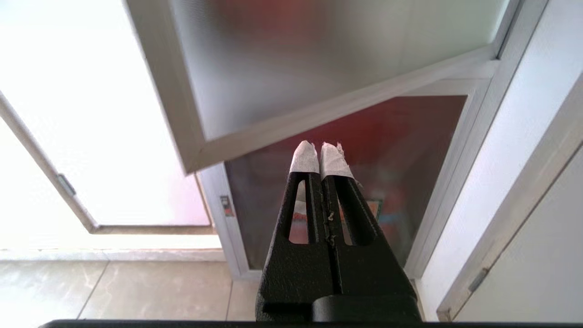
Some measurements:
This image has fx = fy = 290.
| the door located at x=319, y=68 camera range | 35.5 centimeters |
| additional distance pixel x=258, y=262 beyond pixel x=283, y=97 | 67.2 centimeters |
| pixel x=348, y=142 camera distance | 69.6 centimeters |
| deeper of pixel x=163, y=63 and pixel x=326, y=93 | pixel x=326, y=93 |
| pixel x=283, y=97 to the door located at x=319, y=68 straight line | 5.6 centimeters |
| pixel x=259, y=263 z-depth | 103.9 centimeters |
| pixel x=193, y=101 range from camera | 30.1 centimeters |
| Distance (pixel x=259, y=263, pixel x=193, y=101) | 84.4 centimeters |
